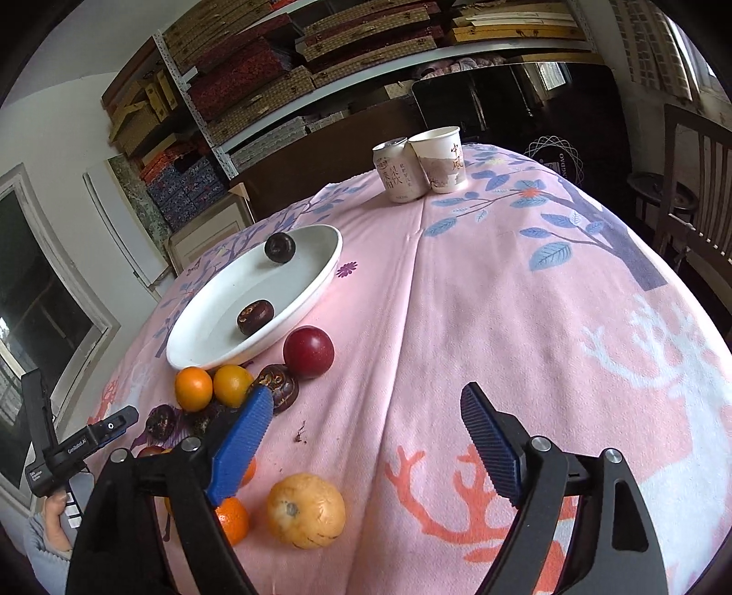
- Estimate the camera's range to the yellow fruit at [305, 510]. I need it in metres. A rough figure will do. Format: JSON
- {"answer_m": 0.11}
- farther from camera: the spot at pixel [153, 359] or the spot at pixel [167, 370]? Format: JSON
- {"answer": "spot at pixel [153, 359]"}
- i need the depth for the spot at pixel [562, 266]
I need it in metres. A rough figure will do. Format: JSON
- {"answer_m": 0.17}
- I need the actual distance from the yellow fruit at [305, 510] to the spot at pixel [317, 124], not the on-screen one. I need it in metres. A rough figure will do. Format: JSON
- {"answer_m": 1.31}
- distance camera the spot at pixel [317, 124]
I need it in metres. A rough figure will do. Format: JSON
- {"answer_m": 1.03}
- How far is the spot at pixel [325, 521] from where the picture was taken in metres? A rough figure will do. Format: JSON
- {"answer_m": 0.10}
